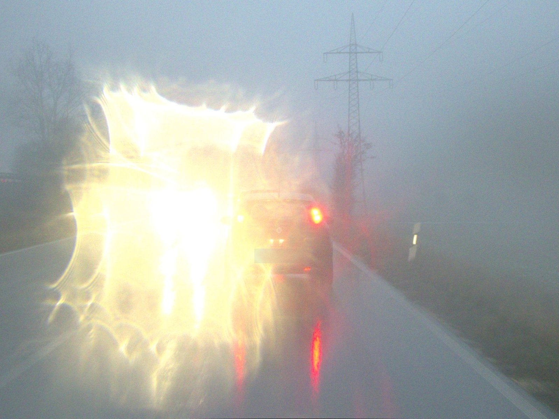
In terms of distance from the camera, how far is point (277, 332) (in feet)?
56.7

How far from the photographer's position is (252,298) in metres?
17.2

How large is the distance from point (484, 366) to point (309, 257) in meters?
7.02

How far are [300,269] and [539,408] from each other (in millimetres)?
8916

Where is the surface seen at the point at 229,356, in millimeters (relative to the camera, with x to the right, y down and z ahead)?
(-722, 2099, 17186)

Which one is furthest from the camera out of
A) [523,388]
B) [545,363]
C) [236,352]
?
[236,352]

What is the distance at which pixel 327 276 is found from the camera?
57.1 ft

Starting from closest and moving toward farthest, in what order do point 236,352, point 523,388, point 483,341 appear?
point 523,388 < point 483,341 < point 236,352

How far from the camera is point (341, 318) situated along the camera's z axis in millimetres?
17385

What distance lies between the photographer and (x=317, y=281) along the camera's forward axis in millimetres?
17350

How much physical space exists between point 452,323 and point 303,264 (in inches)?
141

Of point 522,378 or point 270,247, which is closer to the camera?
point 522,378

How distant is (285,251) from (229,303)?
1.11 m

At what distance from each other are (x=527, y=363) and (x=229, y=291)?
7491 millimetres

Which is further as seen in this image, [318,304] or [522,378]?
[318,304]

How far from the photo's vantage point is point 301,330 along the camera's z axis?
56.7ft

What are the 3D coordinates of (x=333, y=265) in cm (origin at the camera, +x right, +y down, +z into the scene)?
(78, 81, 1734)

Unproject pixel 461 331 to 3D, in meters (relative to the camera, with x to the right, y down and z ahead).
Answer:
(2.00, 1.34, 13.17)

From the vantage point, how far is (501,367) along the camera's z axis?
10455 millimetres

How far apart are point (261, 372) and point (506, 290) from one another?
367cm

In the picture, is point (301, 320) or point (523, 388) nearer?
point (523, 388)

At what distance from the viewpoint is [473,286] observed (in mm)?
17417

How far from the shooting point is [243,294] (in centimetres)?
1721
